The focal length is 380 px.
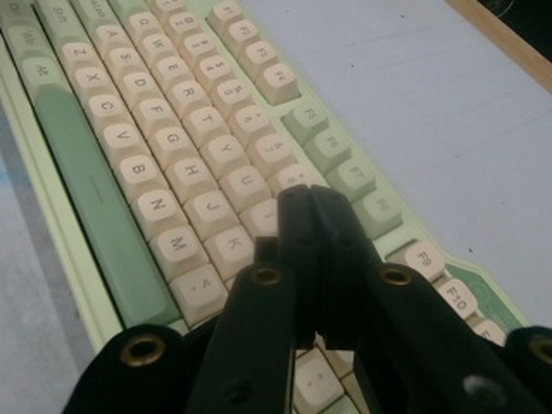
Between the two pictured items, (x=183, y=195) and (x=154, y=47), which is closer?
(x=183, y=195)

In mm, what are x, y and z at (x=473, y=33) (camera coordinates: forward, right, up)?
(349, 186, 163)

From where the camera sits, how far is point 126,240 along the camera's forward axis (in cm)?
13.9

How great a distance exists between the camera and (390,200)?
0.16 m

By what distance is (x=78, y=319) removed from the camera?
14.7 centimetres

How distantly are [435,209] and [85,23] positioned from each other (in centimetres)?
22.0

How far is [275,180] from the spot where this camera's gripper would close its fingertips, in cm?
5.6

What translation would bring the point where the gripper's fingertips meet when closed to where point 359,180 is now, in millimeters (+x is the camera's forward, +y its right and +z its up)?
(55, 28, 18)

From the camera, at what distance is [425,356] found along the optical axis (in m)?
0.05

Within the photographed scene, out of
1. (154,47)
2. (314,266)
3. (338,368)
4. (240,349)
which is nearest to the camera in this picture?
(240,349)

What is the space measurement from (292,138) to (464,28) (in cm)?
27.5

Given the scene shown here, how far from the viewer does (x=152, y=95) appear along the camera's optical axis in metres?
0.18

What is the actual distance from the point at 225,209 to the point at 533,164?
9.34 inches

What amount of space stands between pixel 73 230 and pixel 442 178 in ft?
0.68

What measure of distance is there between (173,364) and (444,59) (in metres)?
0.34

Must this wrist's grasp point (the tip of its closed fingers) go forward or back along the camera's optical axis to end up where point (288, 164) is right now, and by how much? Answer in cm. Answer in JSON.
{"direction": "forward", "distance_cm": 5.7}

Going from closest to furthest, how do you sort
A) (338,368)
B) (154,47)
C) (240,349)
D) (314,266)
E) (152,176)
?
(240,349) < (314,266) < (338,368) < (152,176) < (154,47)

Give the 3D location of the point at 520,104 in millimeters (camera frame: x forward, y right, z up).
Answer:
(304, 200, 84)

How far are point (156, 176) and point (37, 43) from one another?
9.6 cm

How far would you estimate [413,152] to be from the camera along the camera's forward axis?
244 mm

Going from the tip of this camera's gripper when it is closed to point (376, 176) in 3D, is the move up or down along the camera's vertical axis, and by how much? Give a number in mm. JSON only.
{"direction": "up", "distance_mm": 21}

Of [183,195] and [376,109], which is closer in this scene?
[183,195]

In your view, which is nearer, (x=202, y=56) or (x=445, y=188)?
(x=202, y=56)

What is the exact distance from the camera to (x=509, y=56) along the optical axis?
1.205 ft

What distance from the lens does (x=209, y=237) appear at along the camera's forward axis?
5.82 inches

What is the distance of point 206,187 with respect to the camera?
6.21 inches

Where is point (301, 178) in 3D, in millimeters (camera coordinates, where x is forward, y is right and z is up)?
(165, 11, 12)
